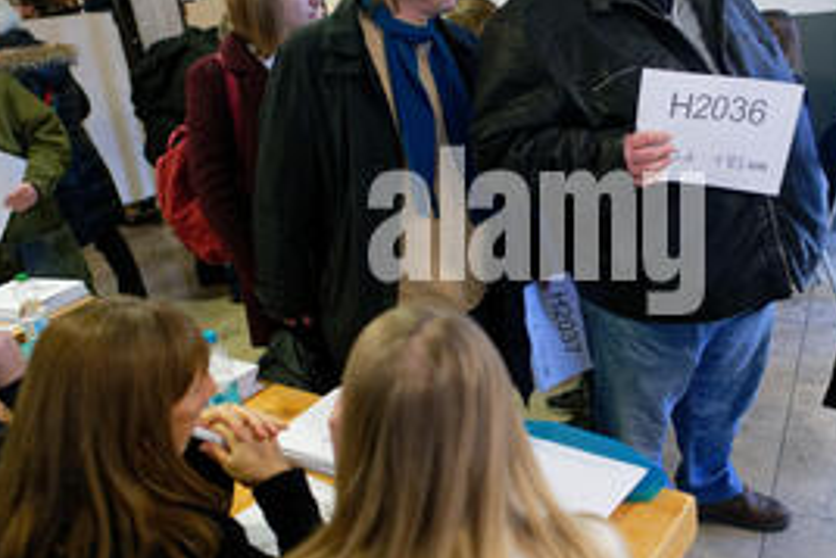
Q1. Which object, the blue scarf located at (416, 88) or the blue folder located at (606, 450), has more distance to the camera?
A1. The blue scarf lies farther out.

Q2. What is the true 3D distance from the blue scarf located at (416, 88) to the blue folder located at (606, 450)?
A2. Roughly 88.6 cm.

